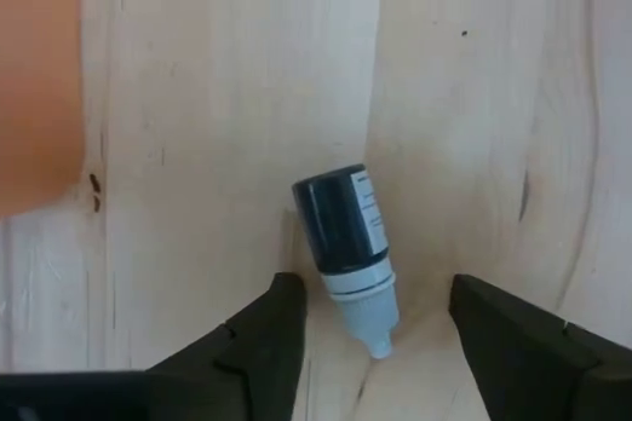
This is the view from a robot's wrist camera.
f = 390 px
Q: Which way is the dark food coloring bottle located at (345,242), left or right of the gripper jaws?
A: left
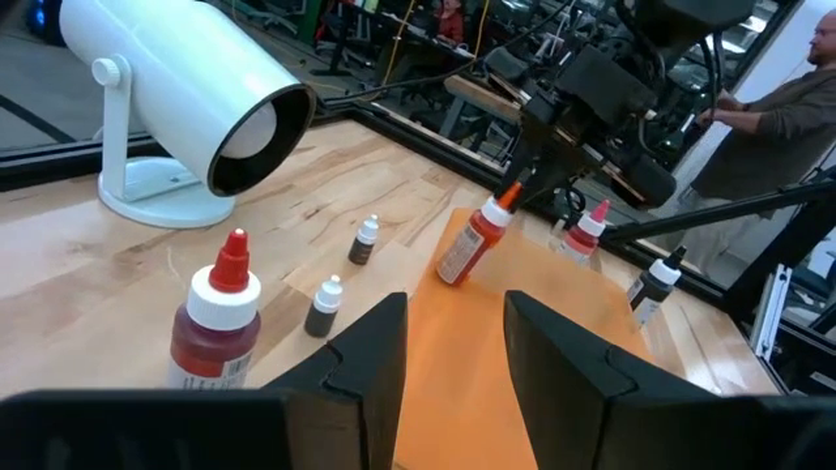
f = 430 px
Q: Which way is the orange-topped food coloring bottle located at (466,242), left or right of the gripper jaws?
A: right
